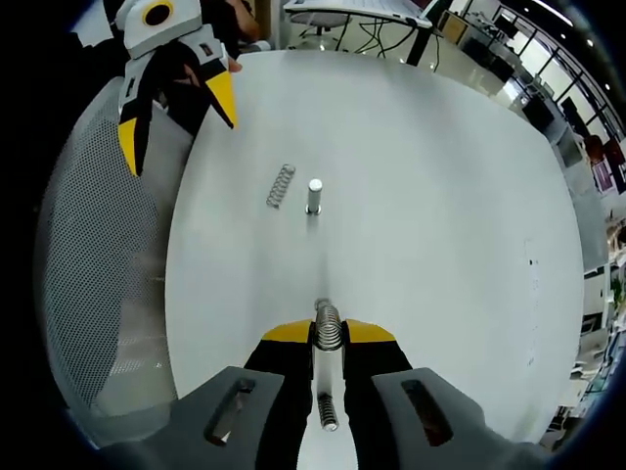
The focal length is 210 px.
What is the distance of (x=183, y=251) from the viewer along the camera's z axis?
20.4cm

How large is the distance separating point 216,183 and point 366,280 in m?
0.210

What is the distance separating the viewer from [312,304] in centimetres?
20.0

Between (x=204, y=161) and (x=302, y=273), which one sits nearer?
(x=302, y=273)

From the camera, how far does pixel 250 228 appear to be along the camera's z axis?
8.56 inches

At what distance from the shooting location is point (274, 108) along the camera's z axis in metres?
0.273

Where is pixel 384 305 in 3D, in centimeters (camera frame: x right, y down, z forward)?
(6.9, 8.0, 20.4)

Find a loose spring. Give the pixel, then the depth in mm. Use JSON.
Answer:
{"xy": [281, 185], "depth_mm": 231}

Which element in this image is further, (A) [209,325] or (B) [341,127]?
(B) [341,127]

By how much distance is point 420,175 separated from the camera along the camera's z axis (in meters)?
0.255

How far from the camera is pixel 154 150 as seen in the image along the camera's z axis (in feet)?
0.629

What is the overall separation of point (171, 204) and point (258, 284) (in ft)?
0.550

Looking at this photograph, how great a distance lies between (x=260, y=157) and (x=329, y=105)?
14.1 cm

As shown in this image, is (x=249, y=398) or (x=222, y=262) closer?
(x=249, y=398)

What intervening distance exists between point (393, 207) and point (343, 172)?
0.073 meters

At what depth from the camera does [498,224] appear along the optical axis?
24.8 cm

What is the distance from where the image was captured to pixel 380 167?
25.3cm

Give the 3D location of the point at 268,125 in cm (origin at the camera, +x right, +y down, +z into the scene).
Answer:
(-7.4, -14.8, 26.1)
